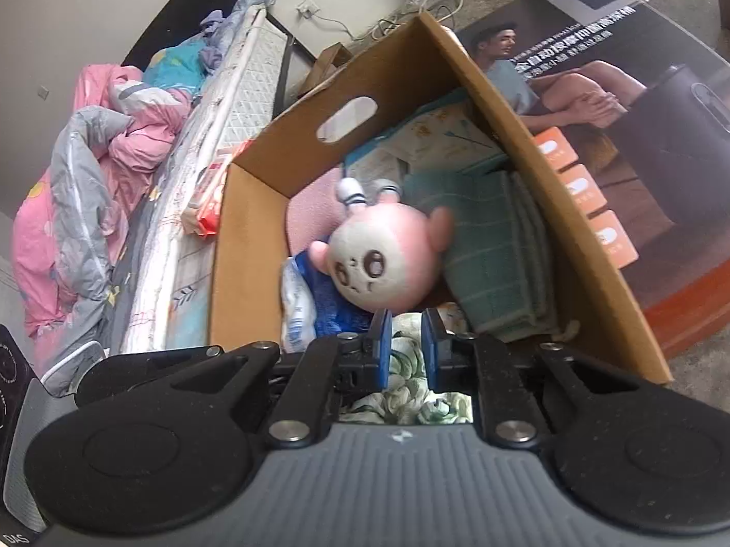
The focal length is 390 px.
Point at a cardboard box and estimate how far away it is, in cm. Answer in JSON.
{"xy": [418, 64], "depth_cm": 39.1}
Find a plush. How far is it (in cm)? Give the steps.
Position in the image: (380, 259)
Edge pixels: (338, 227), (439, 273)
Span in pixels = √((439 - 338)² + (273 - 227)²) = 111 px
True span ≈ 8.6 cm
Depth = focal length · true span / span in pixels = 390 · 8.6 / 111 = 30.2 cm
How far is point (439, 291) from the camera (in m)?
0.318
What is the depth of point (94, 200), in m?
0.884
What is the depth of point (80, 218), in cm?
83.4
